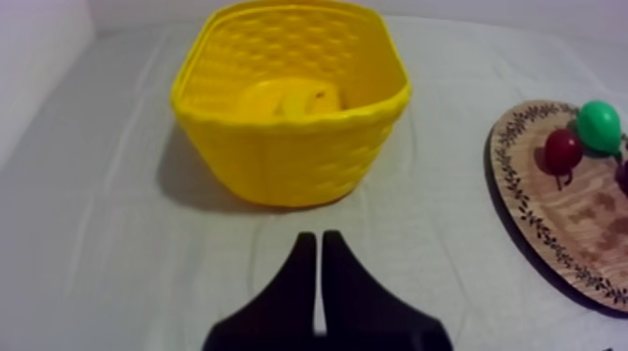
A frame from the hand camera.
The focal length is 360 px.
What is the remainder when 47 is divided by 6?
5
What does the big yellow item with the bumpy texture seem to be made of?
It seems to be made of plastic.
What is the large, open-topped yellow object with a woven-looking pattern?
It is a basket.
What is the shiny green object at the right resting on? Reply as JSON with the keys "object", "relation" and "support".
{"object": "shiny green object", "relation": "on", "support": "round brown plate with a leafy patterned rim"}
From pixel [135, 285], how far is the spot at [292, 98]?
Approximately 27.7 cm
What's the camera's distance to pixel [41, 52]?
Approximately 44.6 cm
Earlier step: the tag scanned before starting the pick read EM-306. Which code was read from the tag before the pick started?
EM-306
